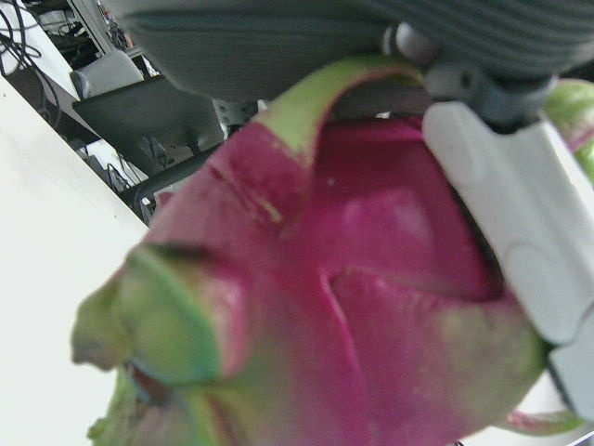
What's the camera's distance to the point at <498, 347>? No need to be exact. It's roughly 8 cm from the lens.
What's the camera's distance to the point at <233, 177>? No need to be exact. It's roughly 8 cm from the lens.
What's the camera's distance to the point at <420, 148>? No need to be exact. It's roughly 8 cm from the lens.
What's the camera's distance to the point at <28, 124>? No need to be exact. It's roughly 61 cm from the lens.
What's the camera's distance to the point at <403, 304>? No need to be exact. It's roughly 8 cm from the lens.
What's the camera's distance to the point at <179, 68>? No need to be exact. It's roughly 9 cm from the lens.
